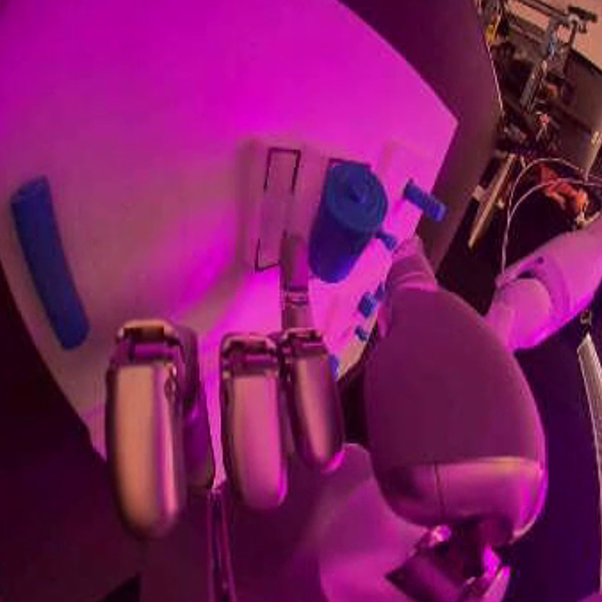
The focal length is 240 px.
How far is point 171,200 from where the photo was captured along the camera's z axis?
91 mm

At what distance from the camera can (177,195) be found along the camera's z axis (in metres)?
0.091

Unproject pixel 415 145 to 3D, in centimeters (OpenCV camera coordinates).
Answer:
(10.5, -12.1, 19.2)

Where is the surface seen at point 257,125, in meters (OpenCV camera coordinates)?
(-0.021, -0.063, 0.097)

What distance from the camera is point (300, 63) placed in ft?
0.297

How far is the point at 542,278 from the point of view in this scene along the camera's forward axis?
9.76 inches

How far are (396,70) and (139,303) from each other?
188 mm

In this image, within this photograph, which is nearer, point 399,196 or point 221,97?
point 221,97

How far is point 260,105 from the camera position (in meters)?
0.093

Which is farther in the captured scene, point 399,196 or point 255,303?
point 399,196

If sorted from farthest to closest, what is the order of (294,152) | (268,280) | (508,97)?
1. (508,97)
2. (268,280)
3. (294,152)

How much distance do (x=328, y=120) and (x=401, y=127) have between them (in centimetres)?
8.5

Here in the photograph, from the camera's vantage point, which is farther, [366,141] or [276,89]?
[366,141]

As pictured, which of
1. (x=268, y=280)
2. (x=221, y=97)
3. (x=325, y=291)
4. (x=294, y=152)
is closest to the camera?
(x=221, y=97)

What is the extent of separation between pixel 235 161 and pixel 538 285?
41.6cm

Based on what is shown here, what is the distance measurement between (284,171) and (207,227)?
0.044 m

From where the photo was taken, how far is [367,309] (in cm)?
27.2

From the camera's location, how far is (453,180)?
33.7cm

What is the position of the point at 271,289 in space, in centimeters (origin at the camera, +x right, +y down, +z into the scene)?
(-2.0, -0.6, 16.5)

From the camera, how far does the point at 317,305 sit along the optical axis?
0.223 meters

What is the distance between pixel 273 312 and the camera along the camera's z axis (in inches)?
7.04

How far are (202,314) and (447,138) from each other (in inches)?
12.06

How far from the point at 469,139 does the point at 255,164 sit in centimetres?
38.0
